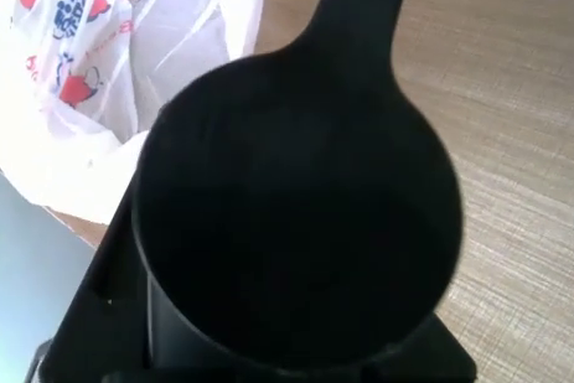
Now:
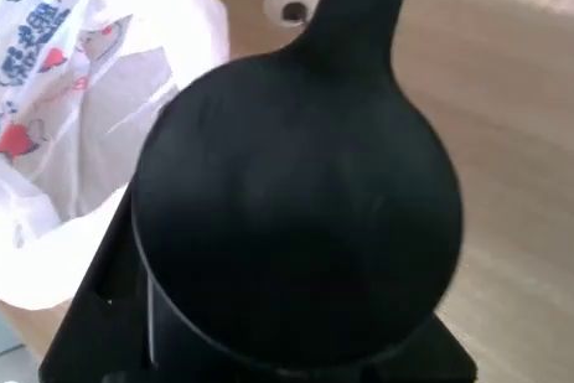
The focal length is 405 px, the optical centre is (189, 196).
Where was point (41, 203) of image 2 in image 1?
[106, 137]
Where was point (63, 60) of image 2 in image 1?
[108, 6]
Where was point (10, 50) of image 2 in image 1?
[59, 4]
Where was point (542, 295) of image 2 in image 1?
out of view
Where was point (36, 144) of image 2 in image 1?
[94, 89]
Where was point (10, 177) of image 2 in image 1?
[76, 120]
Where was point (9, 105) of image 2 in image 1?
[65, 56]
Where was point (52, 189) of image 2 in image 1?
[114, 124]
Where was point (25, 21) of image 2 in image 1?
out of view
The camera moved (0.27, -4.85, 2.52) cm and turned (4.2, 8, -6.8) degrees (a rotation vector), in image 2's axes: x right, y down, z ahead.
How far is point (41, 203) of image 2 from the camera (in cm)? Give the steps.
Same point in image 1: (106, 137)
Lens distortion: small
With the camera's turn undone = (106, 137) rotated by (-4.2, -8, 6.8) degrees = (52, 152)
Shift in y = 152 - 203 = -51 px
Pixels from centre = 152 - 196 = -44 px
Depth = (focal length * move down - pixels from centre * move ahead) / shift = (405 * (-4.85) - (-44) * 2.52) / (-51) = (-1964.25 - (-110.88)) / (-51) = -1853.37 / (-51) = 36.3 cm
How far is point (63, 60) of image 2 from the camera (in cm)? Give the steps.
Same point in image 1: (108, 6)
Lens distortion: small
With the camera's turn undone = (108, 6) rotated by (-4.2, -8, 6.8) degrees = (73, 24)
Shift in y = 24 - 60 = -36 px
Pixels from centre = 24 - 196 = -172 px
Depth = (focal length * move down - pixels from centre * move ahead) / shift = (405 * (-4.85) - (-172) * 2.52) / (-36) = (-1964.25 - (-433.44)) / (-36) = -1530.81 / (-36) = 42.5 cm
